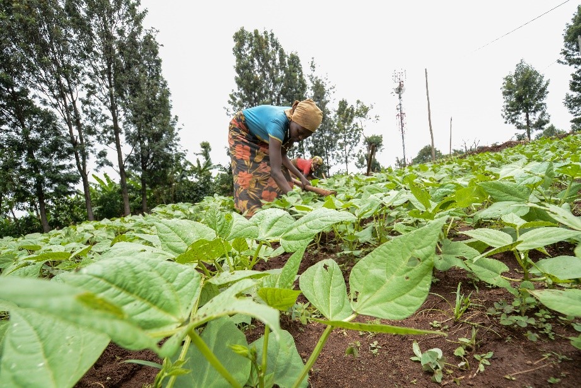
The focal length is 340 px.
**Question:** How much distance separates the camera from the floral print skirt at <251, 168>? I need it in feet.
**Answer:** 8.8

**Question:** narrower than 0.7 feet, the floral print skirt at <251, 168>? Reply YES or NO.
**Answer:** NO

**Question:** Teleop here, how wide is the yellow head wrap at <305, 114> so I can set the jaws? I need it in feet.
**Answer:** 0.7

